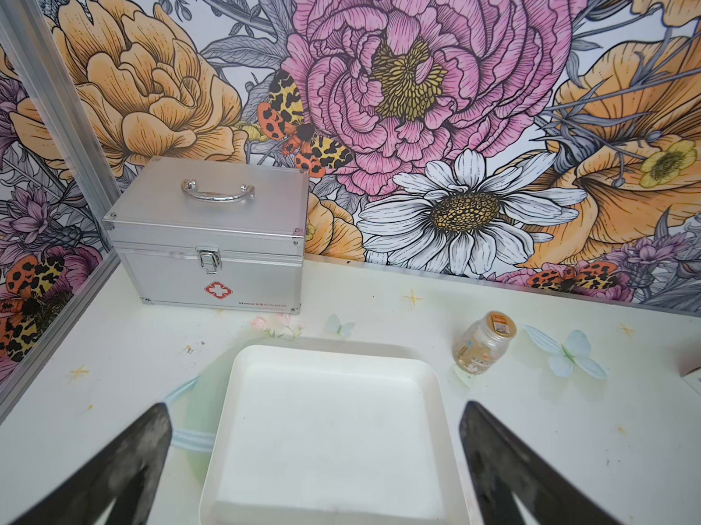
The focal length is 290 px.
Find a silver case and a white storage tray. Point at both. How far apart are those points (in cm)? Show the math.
Silver case: at (166, 230), depth: about 37.4 cm
White storage tray: at (335, 449), depth: about 36.1 cm
Gap across the image: about 33.1 cm
Depth gap = 37.4 - 36.1 = 1.3 cm
Straight-line distance = sqrt(gap across the image^2 + depth gap^2) = sqrt(33.1^2 + 1.3^2) = 33.1 cm
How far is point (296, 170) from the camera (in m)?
0.477
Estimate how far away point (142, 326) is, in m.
0.449
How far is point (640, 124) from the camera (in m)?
0.378
